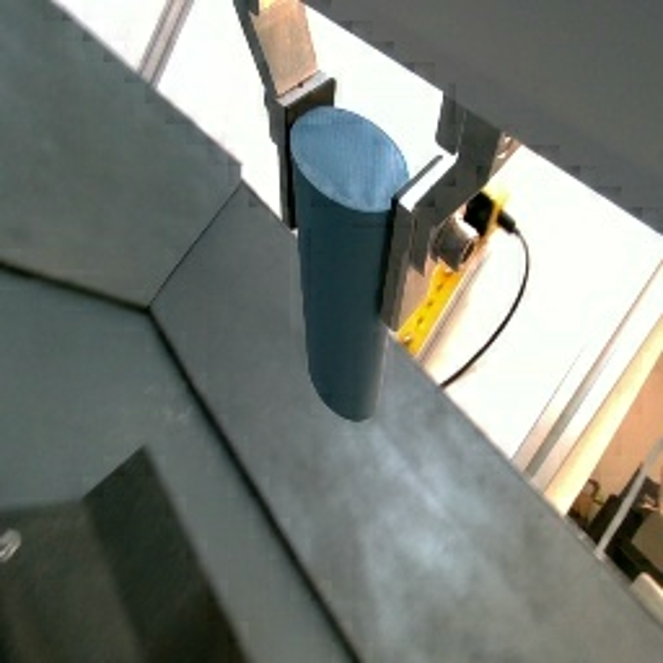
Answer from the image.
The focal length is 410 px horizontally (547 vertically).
How far into the scene is the spot at pixel <104, 159>, counting from the camera (inches)? roughly 16.6 inches
What depth does the camera see the spot at pixel <542, 143> at (inches)? roughly 2.7 inches
I need the actual distance from the spot at pixel <211, 638> to the spot at pixel <640, 423>, not the on-screen one. Measure in inches. roughly 198.1 inches
From this vantage point, how far off is the spot at pixel <343, 291> (inches)? roughly 5.3 inches
Estimate how far from the lens the spot at pixel <211, 638> is. Measure in inches. roughly 7.8 inches
what is distance of the spot at pixel <291, 299> to the camera
Measure in inches. roughly 18.8 inches
Measured from the camera, is the spot at pixel <640, 423> farther than the spot at pixel <325, 620>? (Y/N) Y
